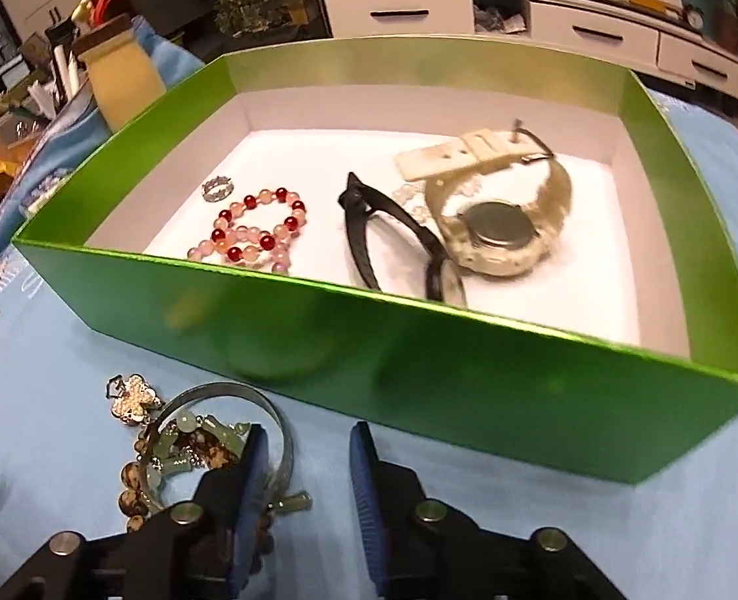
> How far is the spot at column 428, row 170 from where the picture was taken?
143 mm.
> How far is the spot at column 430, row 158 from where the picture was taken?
146 mm.
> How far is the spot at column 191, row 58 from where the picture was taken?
390 mm.
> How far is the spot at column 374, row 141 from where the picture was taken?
263 mm.
